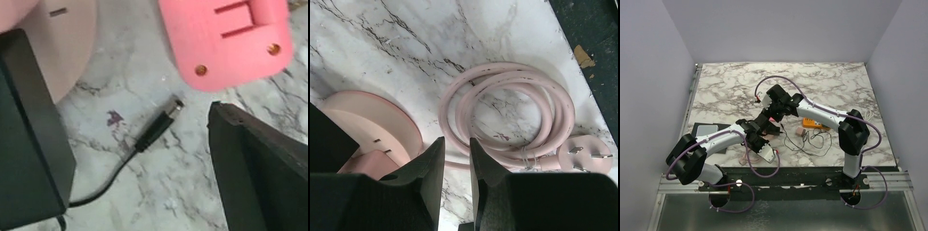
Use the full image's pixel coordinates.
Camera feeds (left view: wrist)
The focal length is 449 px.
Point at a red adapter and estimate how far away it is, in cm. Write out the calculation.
Pixel: (224, 13)
Opposite edges: (168, 37), (287, 0)
Size in the image = √((287 − 168)² + (37 − 0)²) = 125 px
Actual size ≈ 5.8 cm
Distance = focal length × actual size ÷ size in the image = 449 × 5.8 ÷ 125 = 20.8 cm
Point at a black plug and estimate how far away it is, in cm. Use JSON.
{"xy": [5, 127], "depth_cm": 16.8}
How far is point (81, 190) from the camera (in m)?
0.256
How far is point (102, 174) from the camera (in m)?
0.254
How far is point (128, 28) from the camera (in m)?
0.232
